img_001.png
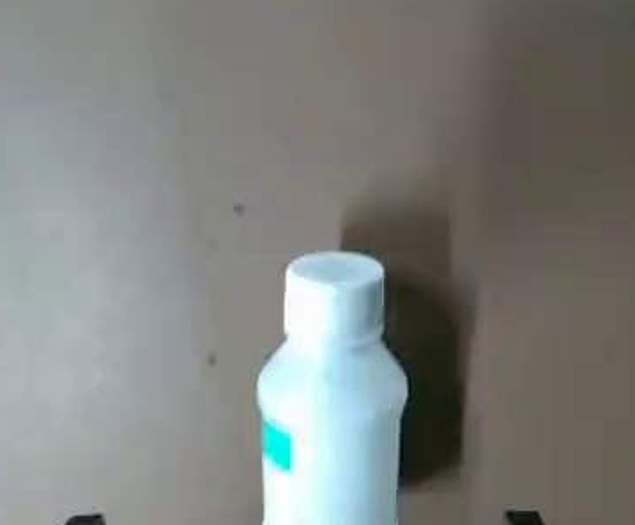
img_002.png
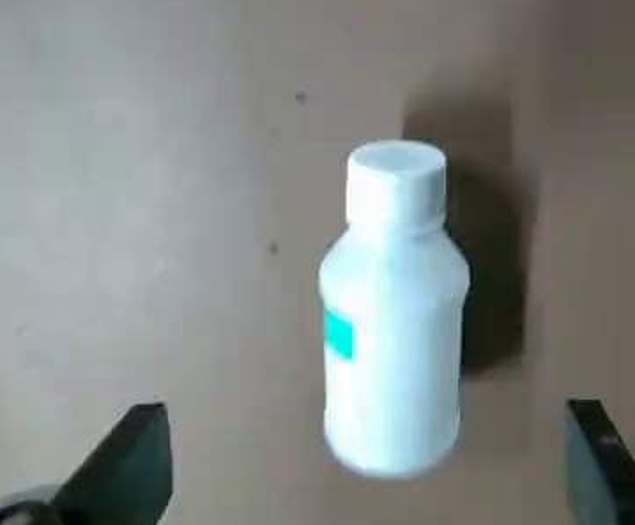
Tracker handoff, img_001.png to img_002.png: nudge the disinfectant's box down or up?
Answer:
Up.
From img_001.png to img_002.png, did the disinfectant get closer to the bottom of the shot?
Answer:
No.
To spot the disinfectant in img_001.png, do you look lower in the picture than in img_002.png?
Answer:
Yes.
